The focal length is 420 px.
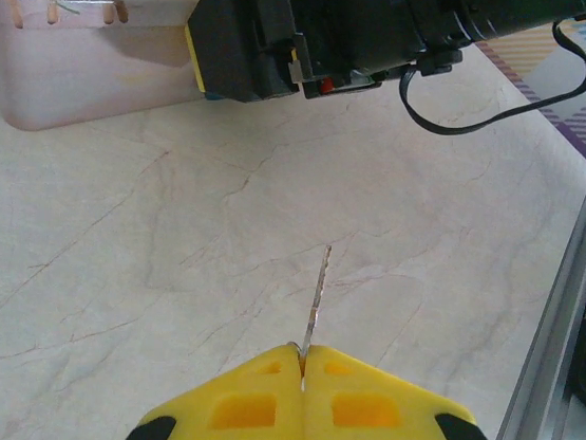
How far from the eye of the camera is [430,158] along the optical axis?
38.4 centimetres

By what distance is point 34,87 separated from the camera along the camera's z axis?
0.666 ft

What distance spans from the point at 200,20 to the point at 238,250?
127 mm

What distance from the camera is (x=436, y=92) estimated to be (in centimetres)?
44.7

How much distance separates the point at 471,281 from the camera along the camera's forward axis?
32.9 cm

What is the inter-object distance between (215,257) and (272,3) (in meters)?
0.139

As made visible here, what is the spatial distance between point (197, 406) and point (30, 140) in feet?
0.724

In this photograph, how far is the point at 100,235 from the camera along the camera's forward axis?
0.221 meters

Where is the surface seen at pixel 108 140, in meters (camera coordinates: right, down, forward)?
(-0.111, -0.048, 0.249)

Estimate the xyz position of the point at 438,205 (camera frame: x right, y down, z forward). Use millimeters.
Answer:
(126, -12, 356)

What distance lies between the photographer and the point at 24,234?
8.09 inches

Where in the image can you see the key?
(317, 295)

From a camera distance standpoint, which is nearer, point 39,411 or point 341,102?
point 39,411

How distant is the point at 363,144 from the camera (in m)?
0.351

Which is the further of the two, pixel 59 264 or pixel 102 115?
pixel 102 115

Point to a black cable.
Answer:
[456, 130]

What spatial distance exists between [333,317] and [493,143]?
1.012 ft

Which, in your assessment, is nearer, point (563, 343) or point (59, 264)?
point (59, 264)

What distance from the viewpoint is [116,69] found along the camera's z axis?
22.1 cm
